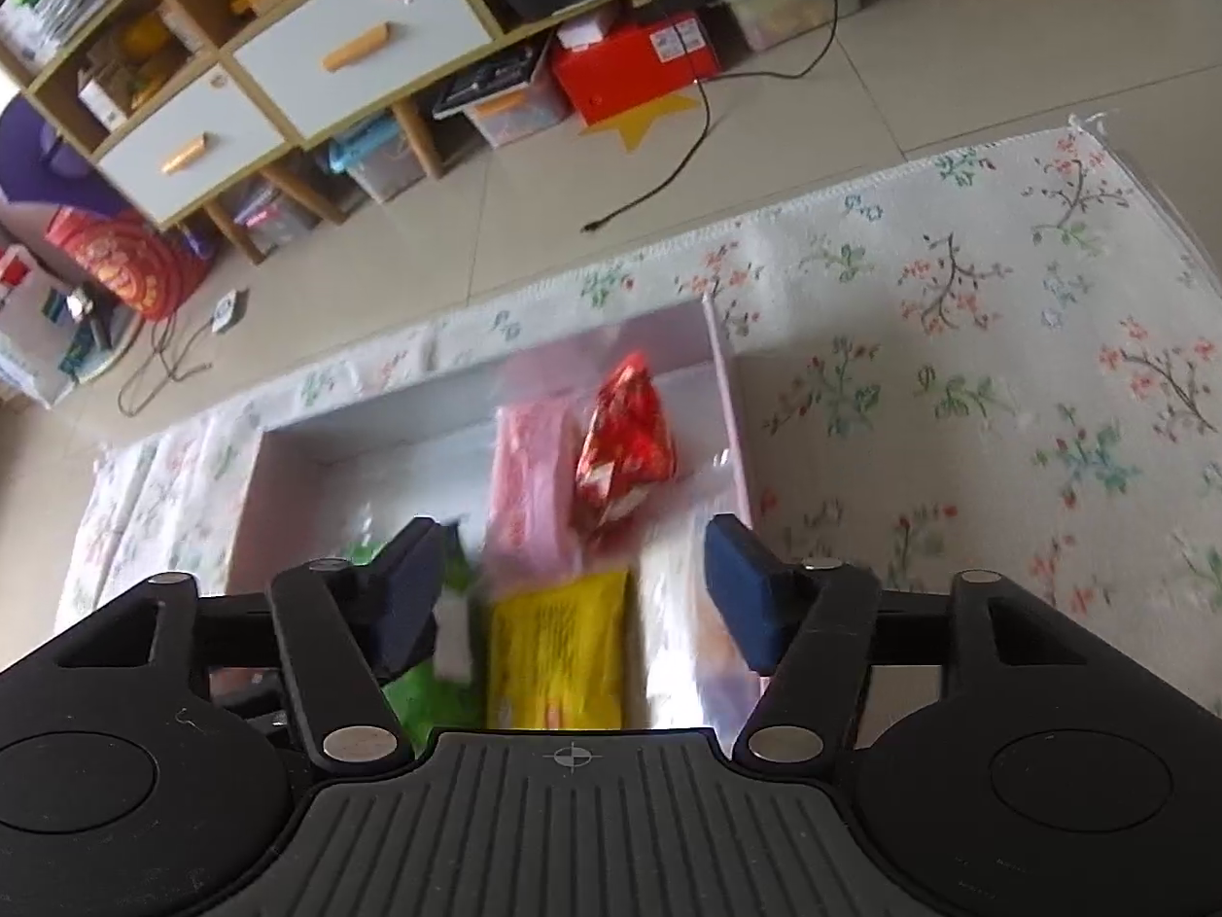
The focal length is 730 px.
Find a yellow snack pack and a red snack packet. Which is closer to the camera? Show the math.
Yellow snack pack: at (554, 657), depth ≈ 25.0 cm
Red snack packet: at (630, 451), depth ≈ 28.0 cm
Comparison: 25.0 < 28.0
Closer to the camera: yellow snack pack
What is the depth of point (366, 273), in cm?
113.8
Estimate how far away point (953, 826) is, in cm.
4.3
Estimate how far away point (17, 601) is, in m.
1.188
